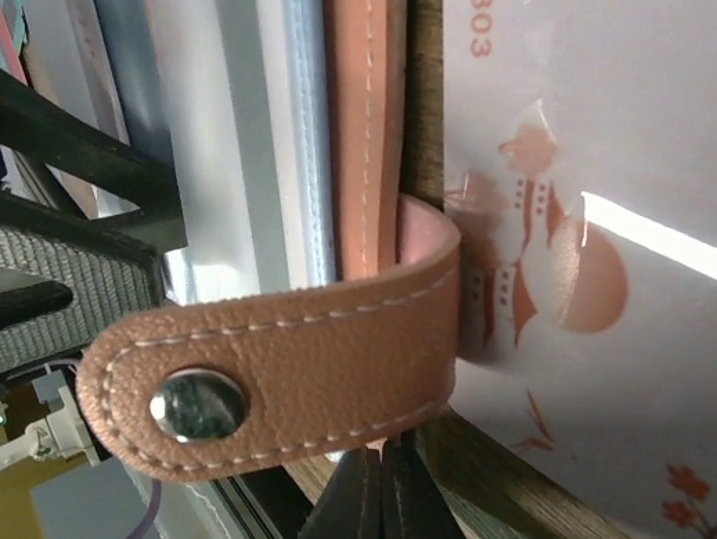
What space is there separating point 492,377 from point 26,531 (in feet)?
14.07

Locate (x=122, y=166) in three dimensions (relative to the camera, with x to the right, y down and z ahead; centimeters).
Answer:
(-5.6, -2.4, 12.9)

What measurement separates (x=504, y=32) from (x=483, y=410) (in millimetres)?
49

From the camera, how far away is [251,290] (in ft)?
0.38

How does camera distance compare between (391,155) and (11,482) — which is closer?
(391,155)

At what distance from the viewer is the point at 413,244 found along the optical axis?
0.234 feet

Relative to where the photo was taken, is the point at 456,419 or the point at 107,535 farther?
the point at 107,535

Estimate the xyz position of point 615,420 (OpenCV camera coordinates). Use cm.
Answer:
(2.8, 1.6, 5.7)

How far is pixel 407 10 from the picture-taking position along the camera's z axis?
0.06 m

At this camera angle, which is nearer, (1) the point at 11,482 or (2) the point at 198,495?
(2) the point at 198,495

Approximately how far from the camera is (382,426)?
0.213 feet

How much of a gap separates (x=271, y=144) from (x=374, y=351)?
1.62 inches

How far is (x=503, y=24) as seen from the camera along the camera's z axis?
0.05m

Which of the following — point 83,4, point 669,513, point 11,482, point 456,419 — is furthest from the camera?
point 11,482

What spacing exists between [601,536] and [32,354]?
0.11m

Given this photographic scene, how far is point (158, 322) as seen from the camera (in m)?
0.06

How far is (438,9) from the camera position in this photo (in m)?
0.06

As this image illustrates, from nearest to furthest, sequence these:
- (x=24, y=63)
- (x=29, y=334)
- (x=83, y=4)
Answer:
(x=29, y=334) → (x=83, y=4) → (x=24, y=63)

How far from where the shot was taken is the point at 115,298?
0.10 m

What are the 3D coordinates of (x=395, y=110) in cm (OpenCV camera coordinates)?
(0.5, -2.0, 6.8)

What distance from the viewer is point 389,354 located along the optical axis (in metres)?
0.06

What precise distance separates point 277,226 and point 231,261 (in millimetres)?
28
